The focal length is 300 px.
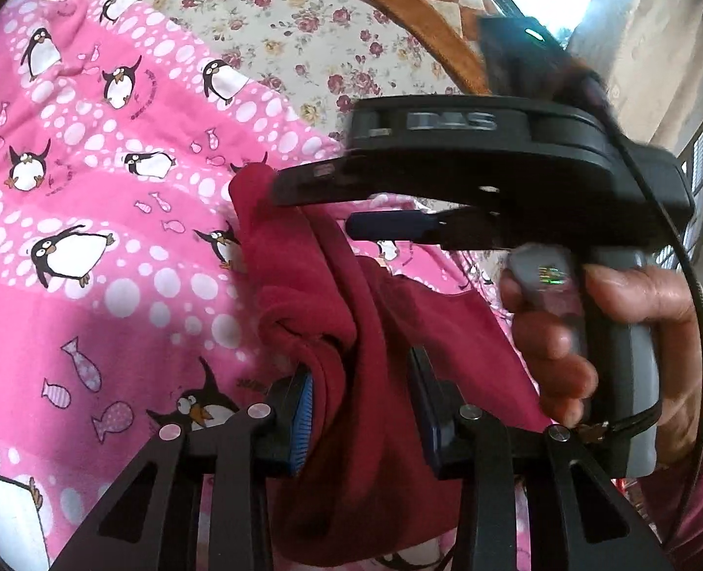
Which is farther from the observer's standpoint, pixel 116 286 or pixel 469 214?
pixel 469 214

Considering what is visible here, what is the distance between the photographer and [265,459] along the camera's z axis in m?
0.07

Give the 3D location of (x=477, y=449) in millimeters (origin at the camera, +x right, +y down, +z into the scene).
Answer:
(31, 40, 62)

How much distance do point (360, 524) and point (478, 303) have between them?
32.7cm

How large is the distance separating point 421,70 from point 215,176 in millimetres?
319

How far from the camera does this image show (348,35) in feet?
0.95

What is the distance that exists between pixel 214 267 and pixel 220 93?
19.0cm

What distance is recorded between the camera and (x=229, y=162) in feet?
0.91

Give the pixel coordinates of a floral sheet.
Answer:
[288, 8]

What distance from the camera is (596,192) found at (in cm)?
6.4

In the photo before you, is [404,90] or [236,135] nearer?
[236,135]

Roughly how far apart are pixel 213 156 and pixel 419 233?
8.91 inches

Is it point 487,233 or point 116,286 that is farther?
point 487,233

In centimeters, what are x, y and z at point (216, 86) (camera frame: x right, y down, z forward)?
(-13.6, -19.6, 23.0)

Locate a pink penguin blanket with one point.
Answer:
(97,199)

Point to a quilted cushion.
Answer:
(430, 2)

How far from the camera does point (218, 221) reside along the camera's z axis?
22.3 centimetres

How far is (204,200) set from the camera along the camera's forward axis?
0.752ft

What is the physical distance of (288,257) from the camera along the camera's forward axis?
14.9cm

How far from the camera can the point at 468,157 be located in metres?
0.07
